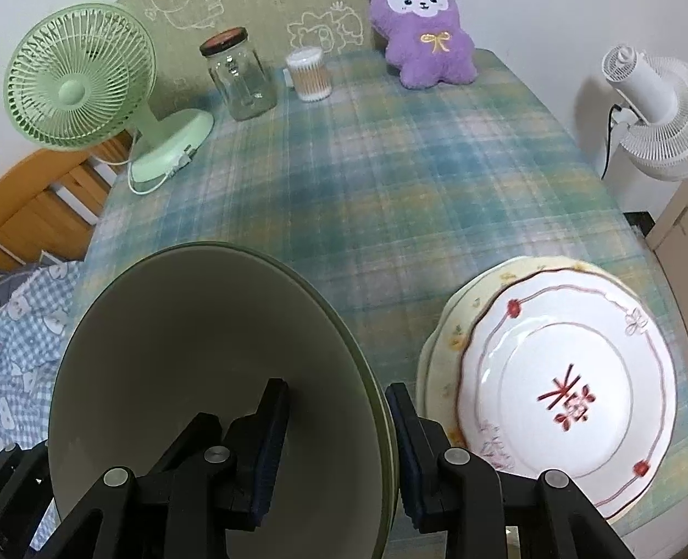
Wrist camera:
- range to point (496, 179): 0.327 m
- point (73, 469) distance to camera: 0.083 m
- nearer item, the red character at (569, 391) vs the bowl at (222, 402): the bowl
